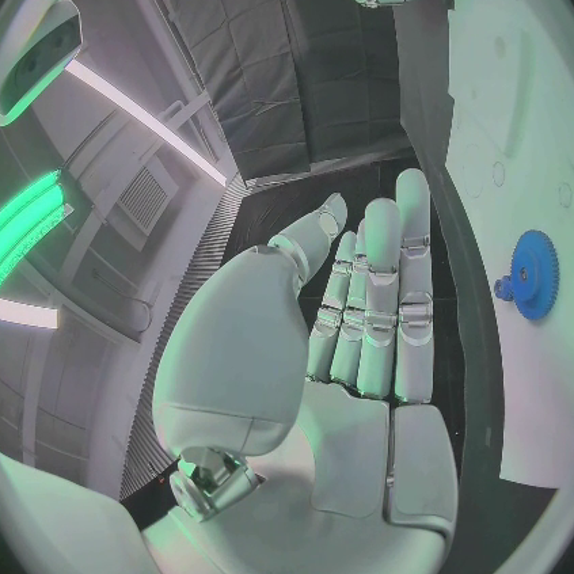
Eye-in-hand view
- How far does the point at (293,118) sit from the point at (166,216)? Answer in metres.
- roughly 1.540 metres
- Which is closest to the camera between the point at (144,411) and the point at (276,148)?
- the point at (144,411)
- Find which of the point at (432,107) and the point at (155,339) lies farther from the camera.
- the point at (155,339)
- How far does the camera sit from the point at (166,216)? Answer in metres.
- roughly 1.701 metres
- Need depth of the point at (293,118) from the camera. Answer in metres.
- roughly 1.028 metres
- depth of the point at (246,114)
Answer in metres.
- roughly 1.096 metres
